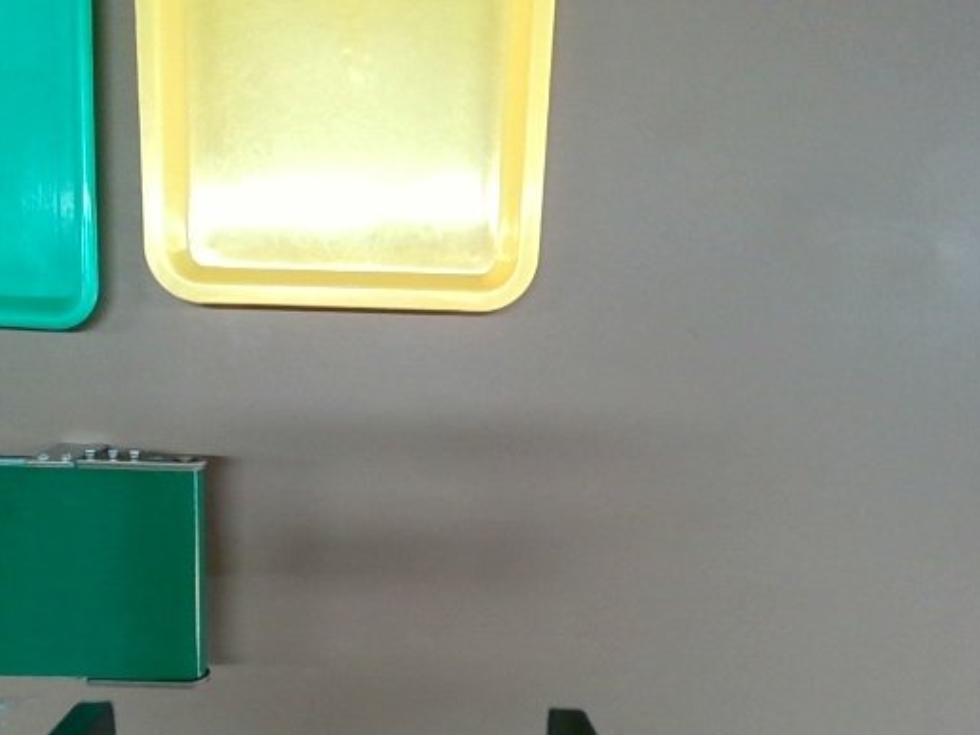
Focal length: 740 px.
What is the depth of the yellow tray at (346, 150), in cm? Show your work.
True span ≈ 26.5 cm
Edge pixels: (143, 155), (544, 155)
Span in pixels = 544 - 143 = 401 px
Depth = focal length · true span / span in pixels = 740 · 26.5 / 401 = 48.9 cm
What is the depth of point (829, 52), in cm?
49.7
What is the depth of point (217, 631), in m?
0.575
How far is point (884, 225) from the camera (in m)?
0.522
